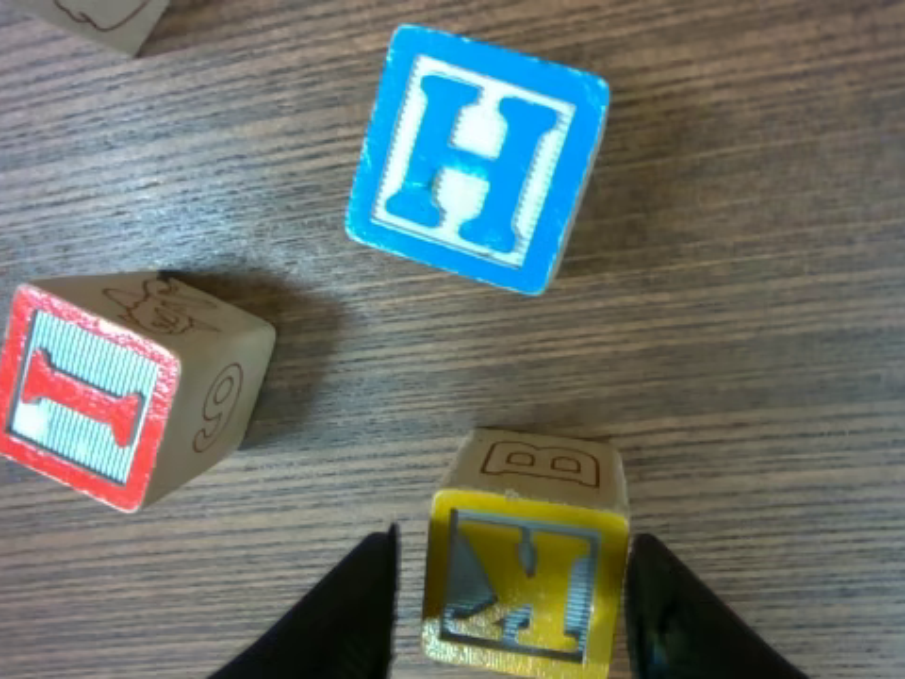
(1) distance from camera to the yellow-faced cube located at (528, 512), in centimeters?
Solution: The yellow-faced cube located at (528, 512) sits about 9.2 cm away.
(2) Range to the blue cube located at (487, 125), in centimeters?
Solution: 8.5 cm or so.
(3) How far away from the viewer does the red-faced cube located at (134, 357) sit, in centimeters?
Solution: It's 9.7 cm away.
